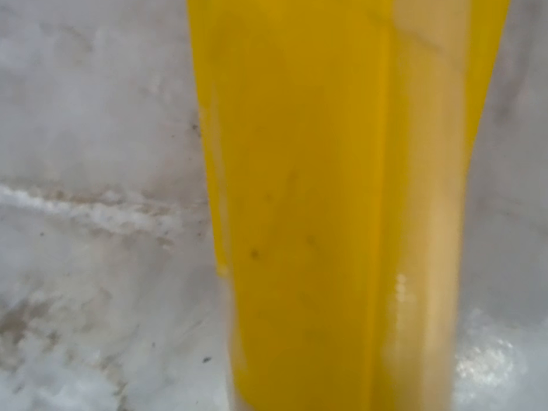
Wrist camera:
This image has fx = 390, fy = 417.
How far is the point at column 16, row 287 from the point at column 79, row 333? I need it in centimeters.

about 2.1 cm

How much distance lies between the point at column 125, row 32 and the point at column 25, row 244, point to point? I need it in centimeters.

about 6.1 cm

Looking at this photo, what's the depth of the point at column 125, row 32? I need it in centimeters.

about 10.5 cm

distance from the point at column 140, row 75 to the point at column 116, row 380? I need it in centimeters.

about 8.0 cm

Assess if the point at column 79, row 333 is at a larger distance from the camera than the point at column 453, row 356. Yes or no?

yes

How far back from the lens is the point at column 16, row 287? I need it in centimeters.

about 12.4 cm

